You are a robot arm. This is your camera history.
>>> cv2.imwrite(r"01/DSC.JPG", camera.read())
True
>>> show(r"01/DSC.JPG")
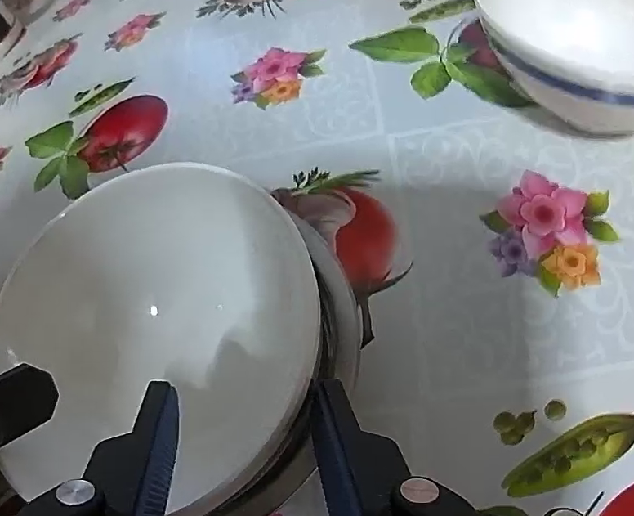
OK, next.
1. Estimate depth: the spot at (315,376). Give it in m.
0.120
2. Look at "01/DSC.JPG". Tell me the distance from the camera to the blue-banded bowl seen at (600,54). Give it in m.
0.212
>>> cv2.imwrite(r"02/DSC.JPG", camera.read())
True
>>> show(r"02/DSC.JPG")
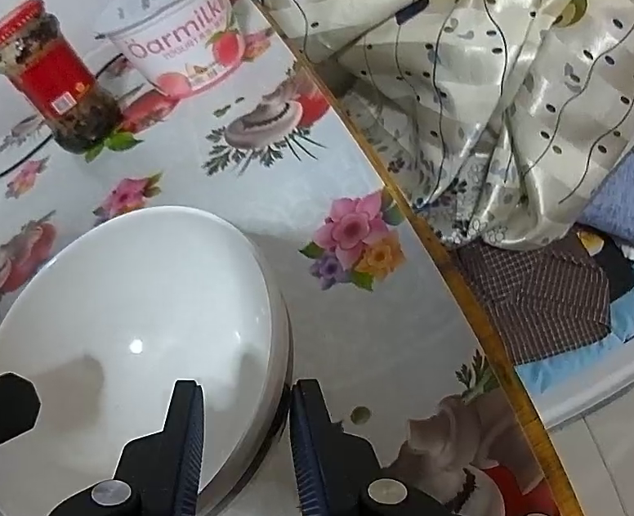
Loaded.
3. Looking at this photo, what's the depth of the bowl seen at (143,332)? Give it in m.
0.174
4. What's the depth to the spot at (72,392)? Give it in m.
0.163
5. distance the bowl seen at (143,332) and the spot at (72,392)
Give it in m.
0.036
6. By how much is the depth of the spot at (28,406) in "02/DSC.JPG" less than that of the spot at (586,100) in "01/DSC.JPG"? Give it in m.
0.030
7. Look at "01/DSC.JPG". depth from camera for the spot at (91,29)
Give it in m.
0.406
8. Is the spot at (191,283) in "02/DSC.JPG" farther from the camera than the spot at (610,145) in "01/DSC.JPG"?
No
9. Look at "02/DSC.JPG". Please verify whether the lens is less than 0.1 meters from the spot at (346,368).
No
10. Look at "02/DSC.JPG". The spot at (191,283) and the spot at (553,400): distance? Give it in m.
0.439
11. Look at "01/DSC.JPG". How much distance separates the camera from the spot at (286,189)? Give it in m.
0.234
